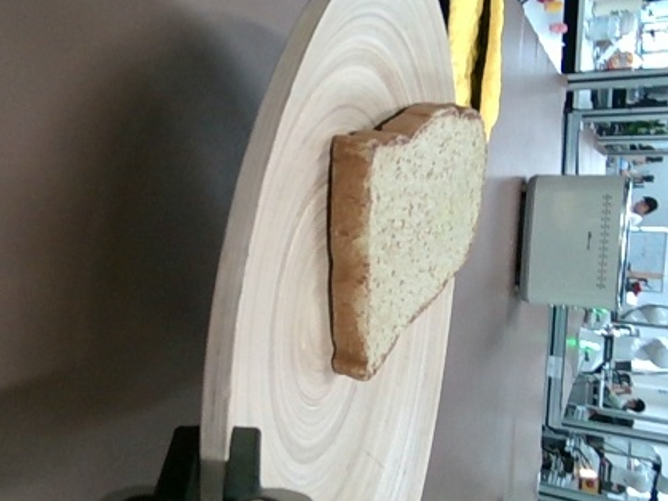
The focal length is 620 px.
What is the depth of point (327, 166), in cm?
22.9
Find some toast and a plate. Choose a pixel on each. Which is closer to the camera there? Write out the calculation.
Toast: pixel (408, 240), depth ≈ 26.2 cm
Plate: pixel (297, 345), depth ≈ 22.6 cm
Comparison: 22.6 < 26.2
Closer: plate
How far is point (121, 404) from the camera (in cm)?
26.1
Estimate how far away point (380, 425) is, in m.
0.308
